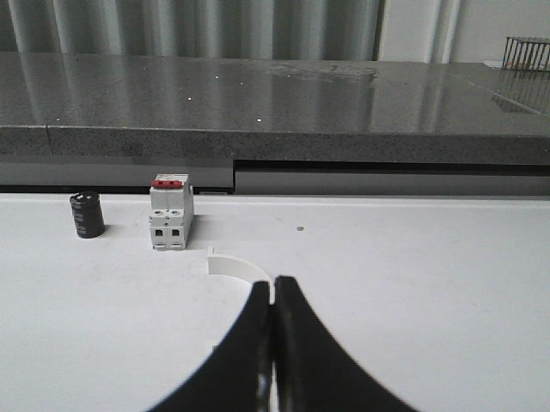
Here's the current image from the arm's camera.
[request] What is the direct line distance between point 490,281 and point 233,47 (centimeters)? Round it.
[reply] 80
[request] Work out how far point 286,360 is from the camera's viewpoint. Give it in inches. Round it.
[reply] 3
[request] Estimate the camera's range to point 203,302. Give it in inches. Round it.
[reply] 15
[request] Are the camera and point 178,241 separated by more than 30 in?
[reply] No.
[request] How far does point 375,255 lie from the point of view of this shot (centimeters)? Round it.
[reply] 47
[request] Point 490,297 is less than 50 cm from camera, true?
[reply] Yes.
